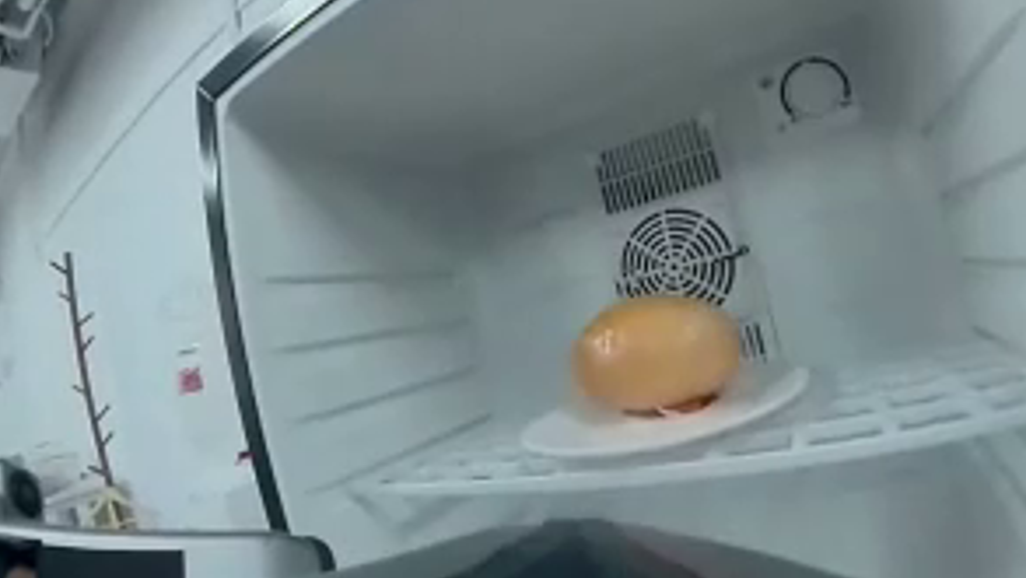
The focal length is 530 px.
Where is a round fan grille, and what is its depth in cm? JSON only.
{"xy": [681, 253], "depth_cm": 36.7}
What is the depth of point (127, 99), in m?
1.616
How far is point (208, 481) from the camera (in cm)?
108.5
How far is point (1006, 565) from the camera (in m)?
0.246
